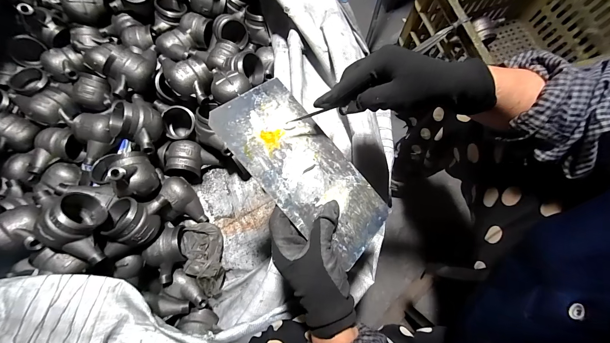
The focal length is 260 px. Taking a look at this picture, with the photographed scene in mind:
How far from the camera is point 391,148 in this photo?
1.866 feet

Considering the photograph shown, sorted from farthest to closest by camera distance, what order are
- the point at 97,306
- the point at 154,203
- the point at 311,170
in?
the point at 154,203 > the point at 97,306 > the point at 311,170

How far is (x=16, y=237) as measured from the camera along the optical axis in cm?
45.4

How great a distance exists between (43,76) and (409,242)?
1.081 metres

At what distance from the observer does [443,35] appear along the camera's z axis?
0.564 metres

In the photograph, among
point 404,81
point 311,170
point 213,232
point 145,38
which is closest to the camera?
point 404,81

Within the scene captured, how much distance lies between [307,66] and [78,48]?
1.958 ft

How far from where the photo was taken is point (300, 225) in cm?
29.1

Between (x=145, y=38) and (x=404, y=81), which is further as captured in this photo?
(x=145, y=38)

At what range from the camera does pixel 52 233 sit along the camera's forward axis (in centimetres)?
43.4

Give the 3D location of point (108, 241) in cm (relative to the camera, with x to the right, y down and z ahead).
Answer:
(-37.7, 13.5, 49.8)

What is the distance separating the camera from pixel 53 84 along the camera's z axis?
0.667 metres

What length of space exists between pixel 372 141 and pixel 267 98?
0.211 m

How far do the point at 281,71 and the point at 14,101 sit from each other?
0.665m

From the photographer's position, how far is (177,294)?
56.1cm

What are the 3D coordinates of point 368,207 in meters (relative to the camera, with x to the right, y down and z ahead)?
(0.082, 0.047, 0.337)

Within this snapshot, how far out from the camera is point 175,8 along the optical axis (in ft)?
2.445

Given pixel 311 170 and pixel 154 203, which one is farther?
pixel 154 203

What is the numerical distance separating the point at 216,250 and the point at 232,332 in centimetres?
21.7

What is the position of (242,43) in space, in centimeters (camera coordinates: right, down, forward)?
(-17.5, -36.0, 72.8)

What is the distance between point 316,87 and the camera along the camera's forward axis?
55.6 cm

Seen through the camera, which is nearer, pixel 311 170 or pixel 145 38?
pixel 311 170

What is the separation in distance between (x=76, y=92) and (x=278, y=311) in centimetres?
73.8
